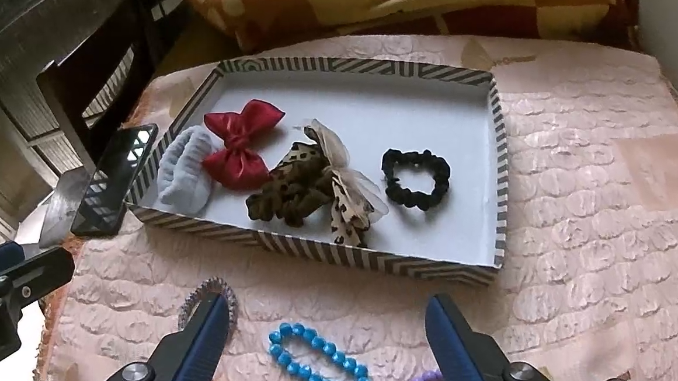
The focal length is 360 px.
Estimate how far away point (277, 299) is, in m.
0.264
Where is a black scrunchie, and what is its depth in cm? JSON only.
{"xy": [436, 165], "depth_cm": 29.5}
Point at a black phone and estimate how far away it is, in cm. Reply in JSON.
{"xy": [99, 216], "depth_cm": 33.9}
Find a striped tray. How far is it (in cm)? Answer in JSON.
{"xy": [371, 102], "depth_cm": 37.0}
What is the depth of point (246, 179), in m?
0.323
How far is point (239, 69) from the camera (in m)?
0.418
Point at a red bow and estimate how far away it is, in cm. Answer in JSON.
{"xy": [238, 168], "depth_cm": 32.8}
